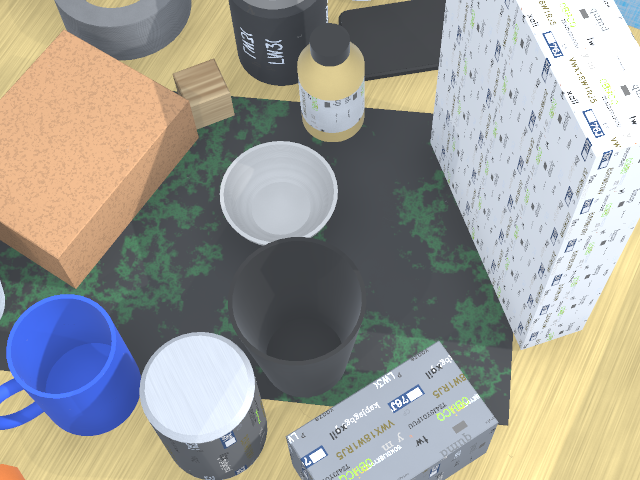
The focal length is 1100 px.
1. Quick one: depth of the cup at pixel (x=298, y=312)? Use centimetres. Just the number.
82
2. How much depth separates the box at pixel (x=398, y=426) from the surface at (x=339, y=9)? Use centimetres. Just the number.
24
3. What's the distance to the bowl at pixel (x=278, y=192) from the camera position? Use centimetres. Just the number.
88
4. depth of the surface at (x=417, y=19)
Use centimetres. Just the number.
94
5. What is the direct line distance between the box at pixel (x=398, y=426) and the surface at (x=360, y=19)? Use centimetres. Just the number.
38
